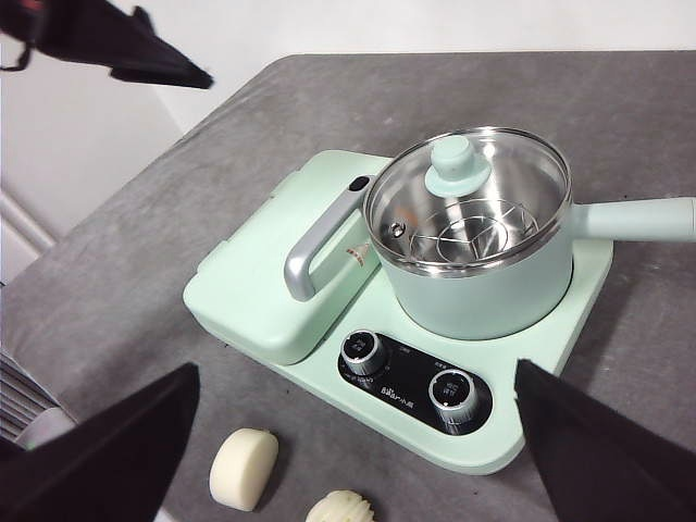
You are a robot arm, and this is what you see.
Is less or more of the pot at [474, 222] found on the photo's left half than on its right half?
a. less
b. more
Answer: a
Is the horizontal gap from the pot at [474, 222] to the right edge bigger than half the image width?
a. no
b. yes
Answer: a
